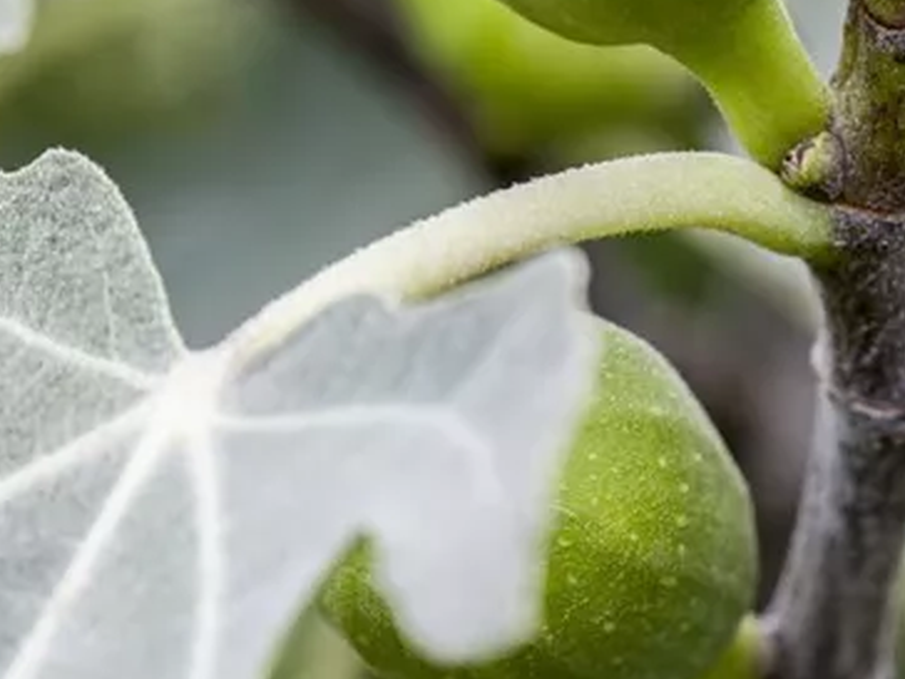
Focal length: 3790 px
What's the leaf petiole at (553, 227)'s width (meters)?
Looks like 0.006m.
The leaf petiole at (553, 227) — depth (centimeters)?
Estimated at 30.3cm.
